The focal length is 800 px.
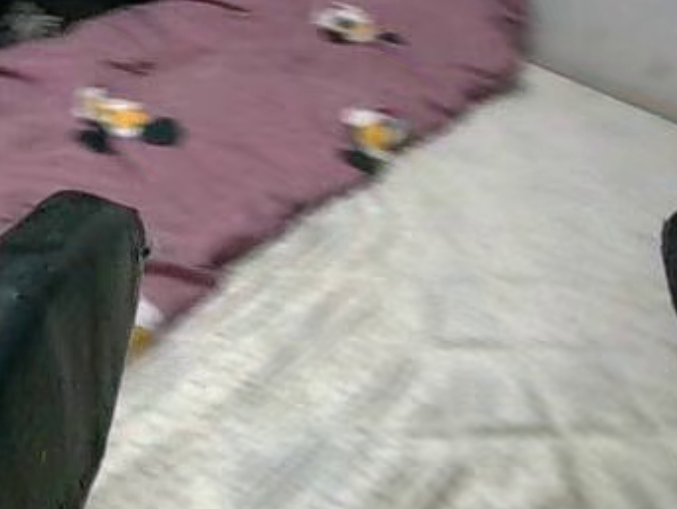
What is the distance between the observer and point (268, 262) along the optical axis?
30.02 inches

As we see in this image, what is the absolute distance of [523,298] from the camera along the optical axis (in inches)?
31.51

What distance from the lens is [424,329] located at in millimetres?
730

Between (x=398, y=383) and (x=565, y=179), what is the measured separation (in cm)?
47.2

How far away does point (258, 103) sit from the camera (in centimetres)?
95.9

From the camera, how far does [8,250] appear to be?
7.9cm

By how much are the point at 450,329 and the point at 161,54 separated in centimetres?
53.8

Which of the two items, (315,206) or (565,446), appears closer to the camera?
(565,446)

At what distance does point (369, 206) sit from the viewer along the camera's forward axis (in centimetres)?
87.6

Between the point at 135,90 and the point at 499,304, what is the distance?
0.482 metres

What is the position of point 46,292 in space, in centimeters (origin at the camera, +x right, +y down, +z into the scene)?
(-2.6, 0.3, 7.3)

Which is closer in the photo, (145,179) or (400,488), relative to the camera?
(400,488)

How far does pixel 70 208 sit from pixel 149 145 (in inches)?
30.89

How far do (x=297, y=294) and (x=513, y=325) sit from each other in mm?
203

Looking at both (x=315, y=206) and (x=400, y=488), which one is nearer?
(x=400, y=488)

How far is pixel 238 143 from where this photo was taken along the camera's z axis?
0.889m

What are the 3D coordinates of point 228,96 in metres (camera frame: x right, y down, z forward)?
(-0.132, -0.191, 0.962)

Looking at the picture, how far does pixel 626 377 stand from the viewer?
2.419 feet

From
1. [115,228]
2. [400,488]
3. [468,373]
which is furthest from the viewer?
[468,373]

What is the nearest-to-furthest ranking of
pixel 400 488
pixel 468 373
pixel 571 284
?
pixel 400 488, pixel 468 373, pixel 571 284

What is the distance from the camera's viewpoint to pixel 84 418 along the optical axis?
0.086m

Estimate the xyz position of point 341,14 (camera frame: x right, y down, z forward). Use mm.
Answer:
(5, -365, 1206)

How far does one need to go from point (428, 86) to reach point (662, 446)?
0.584 meters
